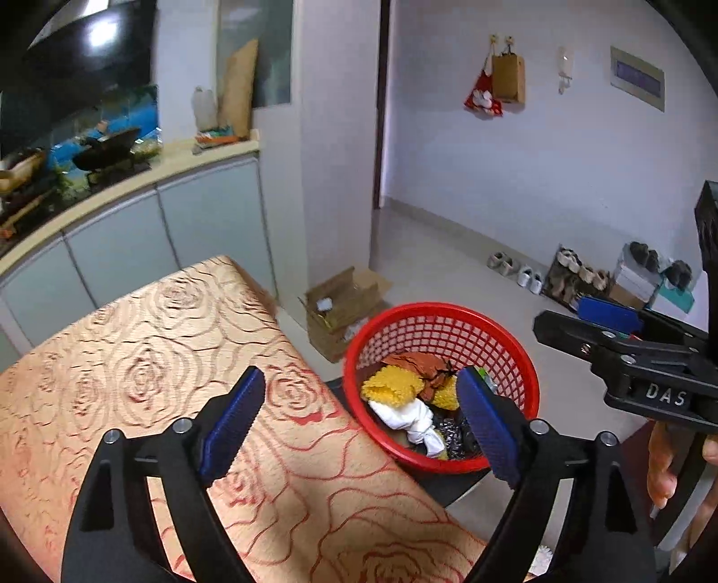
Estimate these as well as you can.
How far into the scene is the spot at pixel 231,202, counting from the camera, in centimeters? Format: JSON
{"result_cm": 88.4}
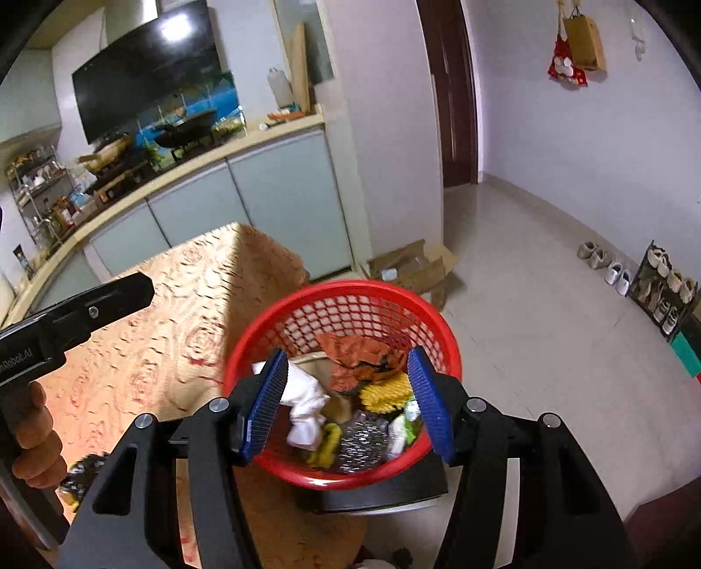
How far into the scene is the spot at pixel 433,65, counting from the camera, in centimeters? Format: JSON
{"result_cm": 132.4}
